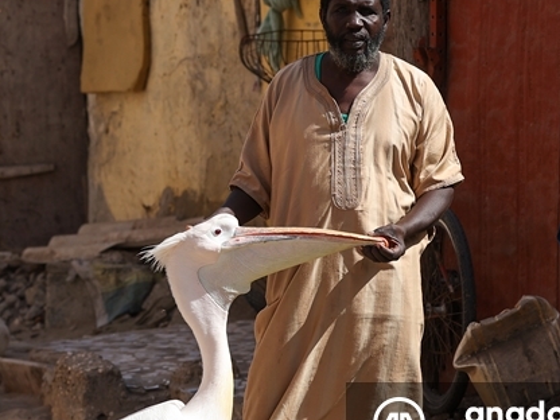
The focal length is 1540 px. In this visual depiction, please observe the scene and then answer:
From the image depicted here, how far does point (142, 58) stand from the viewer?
45.2 ft

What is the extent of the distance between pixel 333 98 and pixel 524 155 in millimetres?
2809

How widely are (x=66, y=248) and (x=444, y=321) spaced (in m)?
5.40

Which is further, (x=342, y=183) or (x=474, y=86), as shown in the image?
(x=474, y=86)

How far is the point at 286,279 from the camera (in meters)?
5.55

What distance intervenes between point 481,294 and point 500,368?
0.77m

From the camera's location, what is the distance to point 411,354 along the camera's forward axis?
5.51 metres

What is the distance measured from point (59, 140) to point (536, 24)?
790 centimetres

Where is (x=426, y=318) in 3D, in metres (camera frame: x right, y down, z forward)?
(0.81, 0.60, 8.50)

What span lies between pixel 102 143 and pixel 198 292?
9439 mm

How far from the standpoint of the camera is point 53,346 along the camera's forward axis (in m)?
11.0

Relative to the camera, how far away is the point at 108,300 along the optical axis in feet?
40.2

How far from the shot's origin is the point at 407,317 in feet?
18.0

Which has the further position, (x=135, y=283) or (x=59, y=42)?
(x=59, y=42)

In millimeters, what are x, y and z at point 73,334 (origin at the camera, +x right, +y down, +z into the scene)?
(-1682, 1013, 12428)

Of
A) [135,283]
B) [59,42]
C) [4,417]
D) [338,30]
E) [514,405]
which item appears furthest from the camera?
[59,42]

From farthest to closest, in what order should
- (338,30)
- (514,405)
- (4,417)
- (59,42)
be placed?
1. (59,42)
2. (4,417)
3. (514,405)
4. (338,30)

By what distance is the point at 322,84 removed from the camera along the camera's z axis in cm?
555

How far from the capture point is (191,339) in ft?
34.9

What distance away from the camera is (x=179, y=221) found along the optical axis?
12.9 meters

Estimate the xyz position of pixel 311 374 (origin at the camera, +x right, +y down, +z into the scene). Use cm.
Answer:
(11, 59, 549)

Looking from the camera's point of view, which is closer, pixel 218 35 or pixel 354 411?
pixel 354 411

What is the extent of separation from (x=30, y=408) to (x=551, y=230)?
12.2 feet
